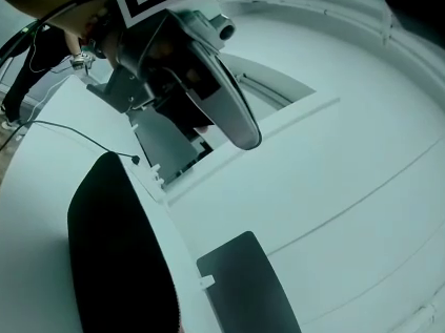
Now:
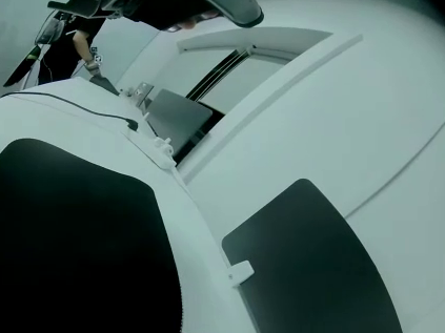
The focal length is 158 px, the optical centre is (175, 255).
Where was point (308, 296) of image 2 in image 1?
[243, 298]
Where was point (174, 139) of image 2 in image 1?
[164, 166]
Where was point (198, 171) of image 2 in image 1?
[181, 196]
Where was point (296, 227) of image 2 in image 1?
[241, 260]
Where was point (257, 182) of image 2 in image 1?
[223, 217]
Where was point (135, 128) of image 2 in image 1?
[137, 162]
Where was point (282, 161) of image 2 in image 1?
[243, 205]
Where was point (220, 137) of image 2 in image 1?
[202, 173]
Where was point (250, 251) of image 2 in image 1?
[214, 270]
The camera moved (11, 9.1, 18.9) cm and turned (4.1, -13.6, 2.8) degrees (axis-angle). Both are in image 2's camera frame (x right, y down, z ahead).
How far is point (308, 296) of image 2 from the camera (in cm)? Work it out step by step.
Match in image 1: (243, 298)
Lens distortion: too large to triangulate
Depth ≈ 22.4 cm
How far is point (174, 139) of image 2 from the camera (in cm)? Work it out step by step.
Match in image 1: (164, 166)
Lens distortion: too large to triangulate
Depth ≈ 58.2 cm
